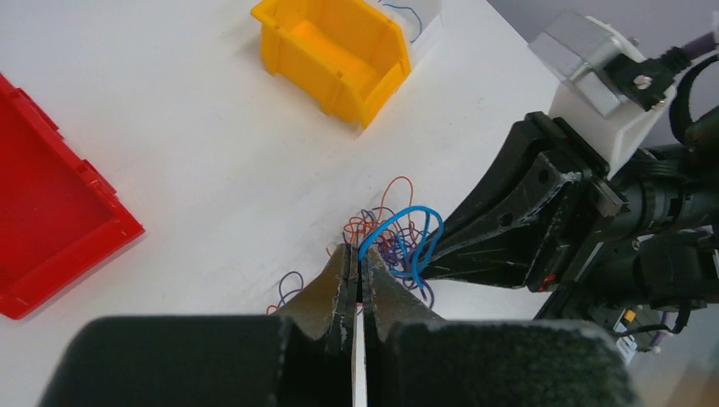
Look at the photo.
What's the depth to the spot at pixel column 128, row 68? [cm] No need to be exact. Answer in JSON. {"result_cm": 44}
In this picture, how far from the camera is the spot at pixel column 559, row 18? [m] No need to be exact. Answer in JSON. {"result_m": 0.18}
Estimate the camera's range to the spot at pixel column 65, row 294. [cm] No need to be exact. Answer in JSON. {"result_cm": 35}
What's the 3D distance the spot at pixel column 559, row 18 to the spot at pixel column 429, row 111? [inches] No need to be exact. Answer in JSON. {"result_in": 14}
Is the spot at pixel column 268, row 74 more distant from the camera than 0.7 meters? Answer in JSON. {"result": false}
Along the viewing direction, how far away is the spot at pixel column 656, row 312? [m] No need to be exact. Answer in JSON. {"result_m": 0.53}
